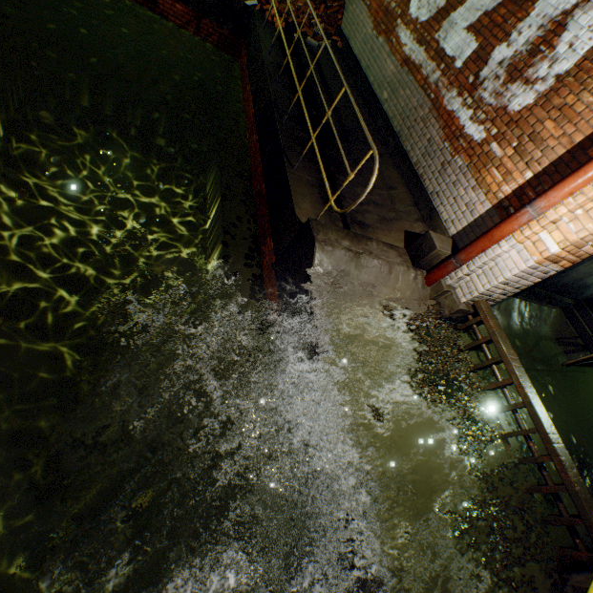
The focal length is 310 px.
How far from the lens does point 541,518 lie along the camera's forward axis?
11.4 ft

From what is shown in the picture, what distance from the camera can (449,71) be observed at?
201 inches

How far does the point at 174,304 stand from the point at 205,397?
2.56 meters

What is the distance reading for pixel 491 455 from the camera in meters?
3.97

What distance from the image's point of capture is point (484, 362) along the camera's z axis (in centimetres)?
424

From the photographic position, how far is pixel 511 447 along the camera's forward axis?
12.9ft

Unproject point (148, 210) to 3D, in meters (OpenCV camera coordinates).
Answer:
(-4.39, -2.54, 9.06)

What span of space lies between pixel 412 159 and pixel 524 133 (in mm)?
1832

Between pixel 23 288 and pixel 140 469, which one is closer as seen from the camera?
pixel 140 469

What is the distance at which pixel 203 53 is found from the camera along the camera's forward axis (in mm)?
7673

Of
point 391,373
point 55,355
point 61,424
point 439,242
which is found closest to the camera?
point 391,373

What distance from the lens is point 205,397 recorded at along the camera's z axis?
6478 millimetres

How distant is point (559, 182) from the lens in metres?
3.28

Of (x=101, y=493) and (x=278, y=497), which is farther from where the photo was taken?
(x=101, y=493)

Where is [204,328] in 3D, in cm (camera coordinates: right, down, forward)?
(-218, 75, 727)

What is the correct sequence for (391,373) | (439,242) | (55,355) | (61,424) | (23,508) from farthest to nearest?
1. (55,355)
2. (61,424)
3. (23,508)
4. (439,242)
5. (391,373)

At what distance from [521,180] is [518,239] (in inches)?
32.2

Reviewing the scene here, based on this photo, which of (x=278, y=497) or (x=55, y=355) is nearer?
(x=278, y=497)

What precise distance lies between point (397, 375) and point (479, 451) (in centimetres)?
143

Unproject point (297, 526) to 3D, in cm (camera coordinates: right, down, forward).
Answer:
(1, 267, 355)

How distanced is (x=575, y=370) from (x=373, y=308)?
5.91m

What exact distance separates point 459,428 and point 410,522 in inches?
56.3

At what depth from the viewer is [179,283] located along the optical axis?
26.3ft
